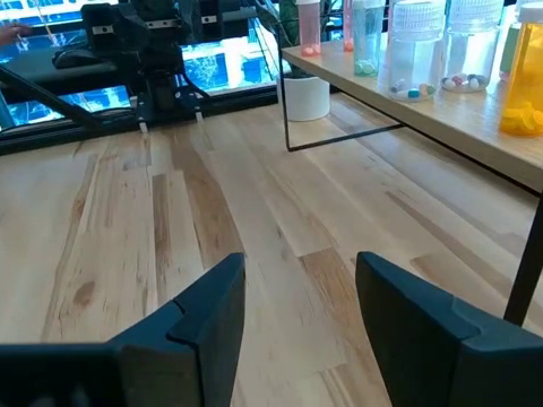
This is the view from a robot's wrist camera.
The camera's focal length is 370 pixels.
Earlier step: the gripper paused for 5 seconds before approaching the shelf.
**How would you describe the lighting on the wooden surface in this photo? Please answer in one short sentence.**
The wooden surface is brightly and fairly evenly lit.

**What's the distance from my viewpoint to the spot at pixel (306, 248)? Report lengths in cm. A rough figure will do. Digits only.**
36

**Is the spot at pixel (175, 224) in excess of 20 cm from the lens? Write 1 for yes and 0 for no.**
1

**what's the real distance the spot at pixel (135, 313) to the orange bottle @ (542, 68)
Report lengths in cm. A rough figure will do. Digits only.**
32

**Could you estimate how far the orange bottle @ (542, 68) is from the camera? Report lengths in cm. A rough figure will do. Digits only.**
17

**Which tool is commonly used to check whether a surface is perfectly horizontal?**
A spirit level

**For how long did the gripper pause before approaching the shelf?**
5 seconds

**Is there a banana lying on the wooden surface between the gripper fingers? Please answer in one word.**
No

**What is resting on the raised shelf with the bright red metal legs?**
The legs are black; containers rest on it.

